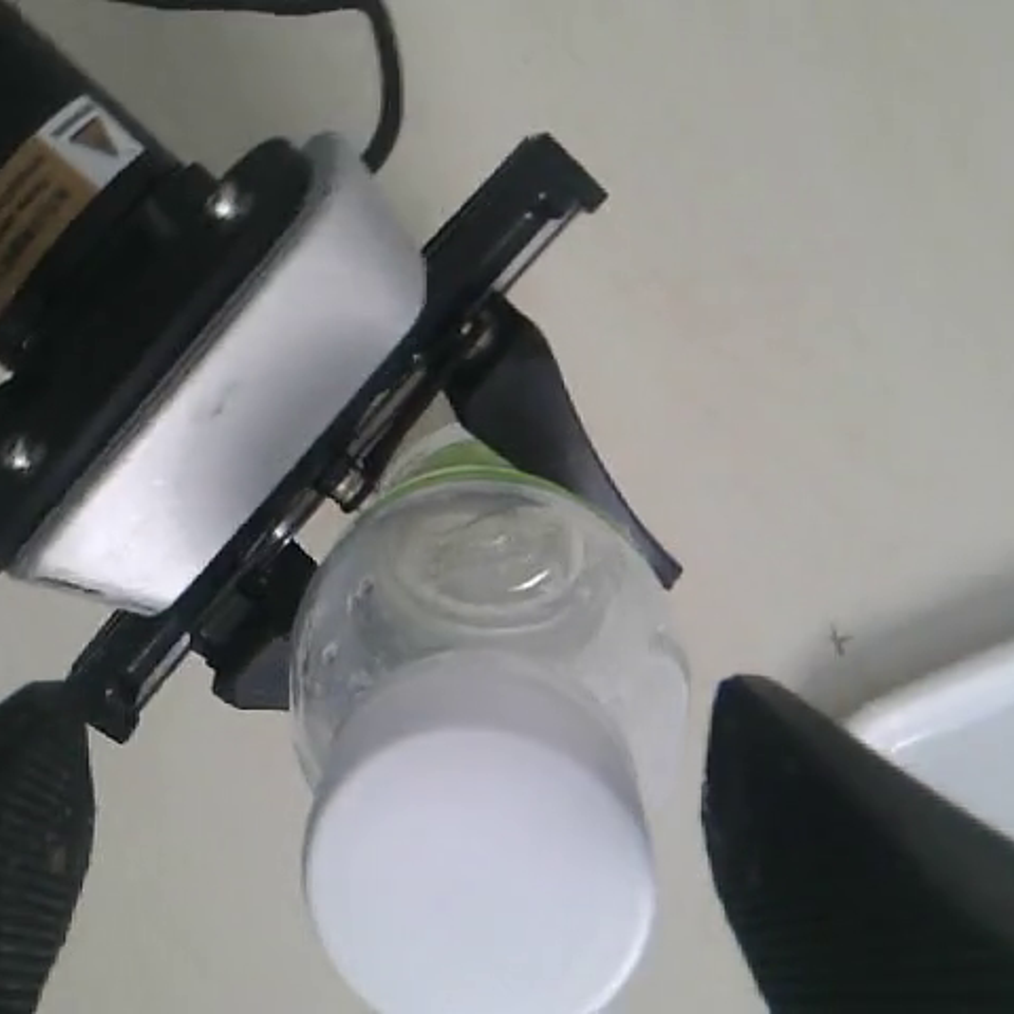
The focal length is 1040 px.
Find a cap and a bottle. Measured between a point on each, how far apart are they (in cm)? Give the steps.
Cap: at (480, 877), depth ≈ 11.5 cm
Bottle: at (489, 677), depth ≈ 12.5 cm
Difference in the image plane ≈ 2.0 cm
Depth difference = 12.5 - 11.5 = 1.0 cm
Distance = sqrt(difference in the image plane^2 + depth difference^2) = sqrt(2.0^2 + 1.0^2) = 2.2 cm
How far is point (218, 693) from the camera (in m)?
0.23
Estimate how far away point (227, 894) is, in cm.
34.8
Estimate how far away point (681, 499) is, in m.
0.34
